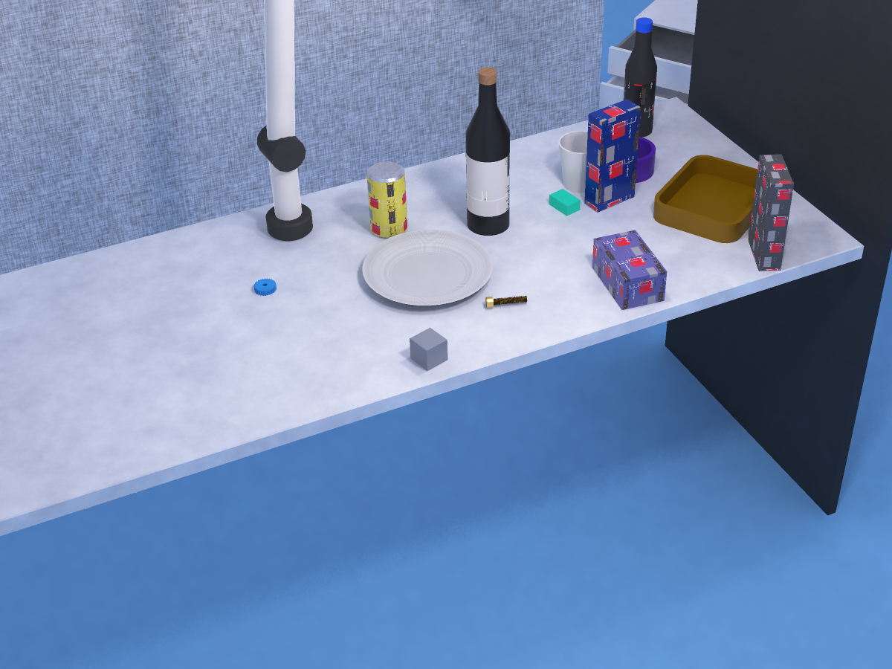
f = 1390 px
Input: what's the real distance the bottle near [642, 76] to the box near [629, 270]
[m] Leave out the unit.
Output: 0.53
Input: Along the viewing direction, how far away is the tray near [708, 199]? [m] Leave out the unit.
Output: 2.51
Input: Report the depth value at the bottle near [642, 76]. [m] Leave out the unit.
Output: 2.62
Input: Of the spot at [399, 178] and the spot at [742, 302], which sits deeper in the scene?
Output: spot at [742, 302]
